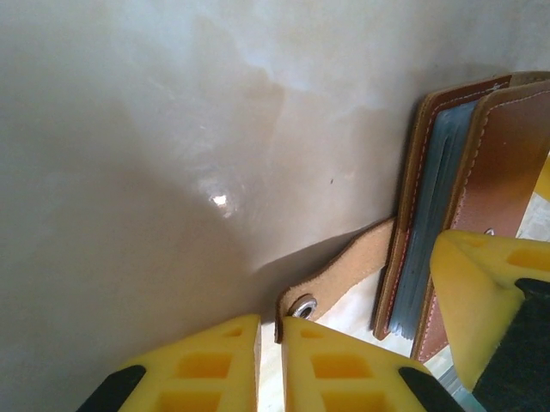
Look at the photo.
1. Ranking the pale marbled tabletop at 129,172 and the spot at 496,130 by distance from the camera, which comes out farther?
The spot at 496,130, I'd say.
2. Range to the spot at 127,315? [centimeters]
Close to 7.1cm.
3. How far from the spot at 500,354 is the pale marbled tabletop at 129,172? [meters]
Looks like 0.088m.
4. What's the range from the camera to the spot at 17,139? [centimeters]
The spot at 17,139 sits about 4.7cm away.
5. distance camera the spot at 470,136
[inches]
Around 3.6in.
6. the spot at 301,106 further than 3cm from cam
yes
